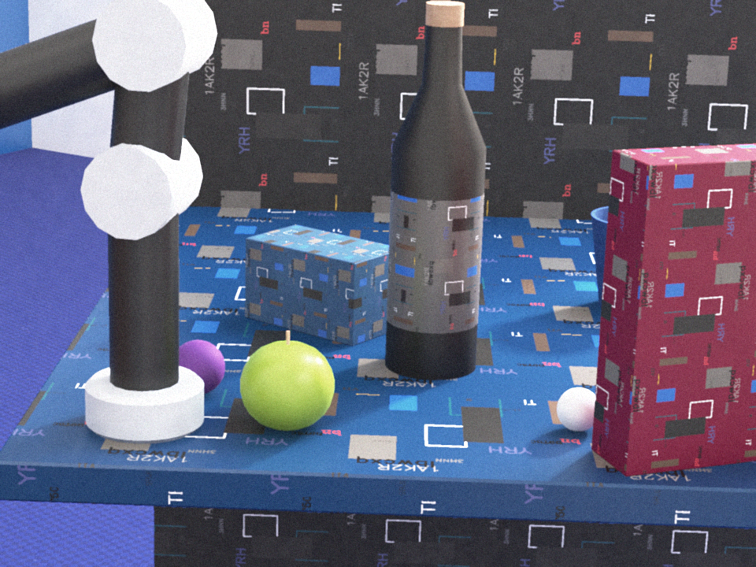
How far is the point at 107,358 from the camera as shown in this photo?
1.37 m

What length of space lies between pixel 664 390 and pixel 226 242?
71.2 cm

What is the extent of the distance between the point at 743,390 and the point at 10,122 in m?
0.55

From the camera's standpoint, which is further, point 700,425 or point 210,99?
point 210,99

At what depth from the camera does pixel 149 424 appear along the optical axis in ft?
3.89

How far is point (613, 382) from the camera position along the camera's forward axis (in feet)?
3.83

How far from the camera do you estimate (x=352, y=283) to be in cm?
140.9

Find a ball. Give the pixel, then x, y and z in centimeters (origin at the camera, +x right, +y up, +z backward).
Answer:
(576, 409), at (14.8, -9.3, -122.6)

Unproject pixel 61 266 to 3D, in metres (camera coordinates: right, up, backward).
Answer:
(-0.815, 0.044, -4.253)

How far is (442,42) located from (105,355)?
0.38m

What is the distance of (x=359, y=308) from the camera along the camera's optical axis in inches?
55.94

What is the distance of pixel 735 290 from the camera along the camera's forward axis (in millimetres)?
1149

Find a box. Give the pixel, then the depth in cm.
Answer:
(317, 283), 143.4 cm

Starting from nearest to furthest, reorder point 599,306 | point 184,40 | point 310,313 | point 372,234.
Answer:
point 184,40
point 310,313
point 599,306
point 372,234

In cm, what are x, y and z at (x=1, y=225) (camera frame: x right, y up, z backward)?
(-106.1, 16.3, -464.3)

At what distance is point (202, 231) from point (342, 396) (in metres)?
0.54

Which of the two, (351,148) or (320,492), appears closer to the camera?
(320,492)

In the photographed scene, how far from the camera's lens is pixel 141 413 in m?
1.18

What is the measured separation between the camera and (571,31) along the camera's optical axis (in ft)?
6.04
